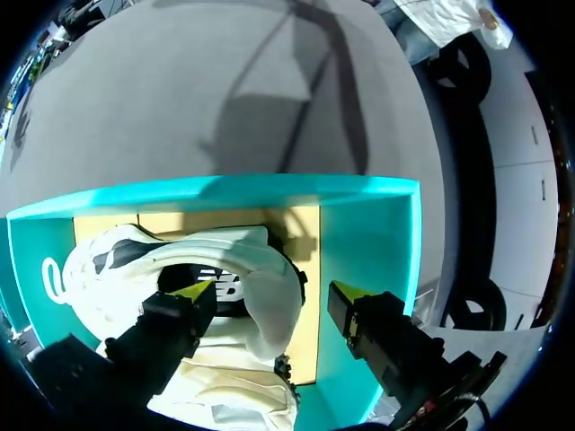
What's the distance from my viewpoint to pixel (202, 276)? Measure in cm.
14.6 cm
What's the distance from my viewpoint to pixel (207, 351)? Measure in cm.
15.5 cm
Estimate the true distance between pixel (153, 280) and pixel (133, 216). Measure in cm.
12.4 cm
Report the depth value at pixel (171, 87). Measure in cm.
18.2 cm
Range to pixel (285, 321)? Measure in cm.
8.7 cm
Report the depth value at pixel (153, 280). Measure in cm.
9.5 cm
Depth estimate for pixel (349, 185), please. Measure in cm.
7.1 cm
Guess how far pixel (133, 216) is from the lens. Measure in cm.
17.1 cm
